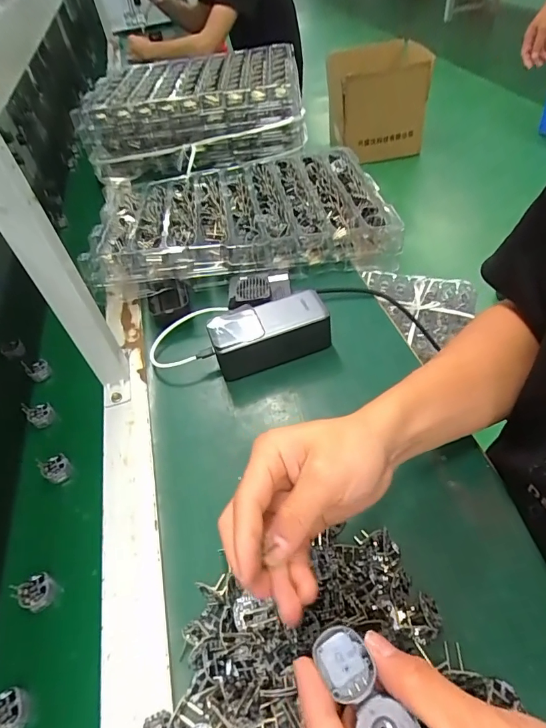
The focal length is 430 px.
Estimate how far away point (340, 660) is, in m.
0.193
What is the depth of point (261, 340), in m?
0.458
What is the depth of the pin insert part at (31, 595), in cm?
35.7
